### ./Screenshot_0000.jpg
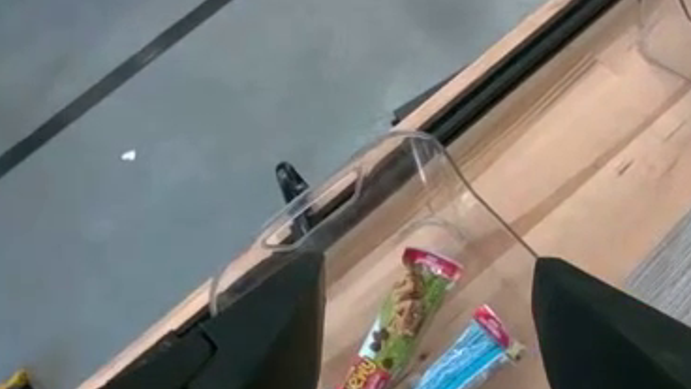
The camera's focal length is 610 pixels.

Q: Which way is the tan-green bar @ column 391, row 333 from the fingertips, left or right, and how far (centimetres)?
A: 0.7 centimetres left
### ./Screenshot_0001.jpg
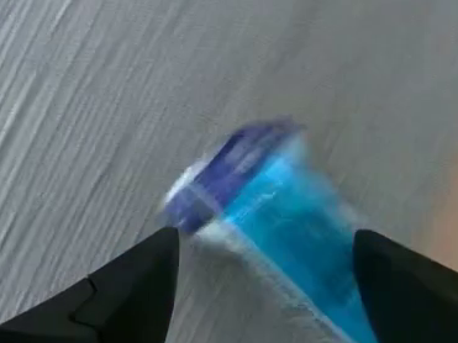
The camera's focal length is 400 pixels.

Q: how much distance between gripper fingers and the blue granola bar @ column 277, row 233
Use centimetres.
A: 0.5 centimetres
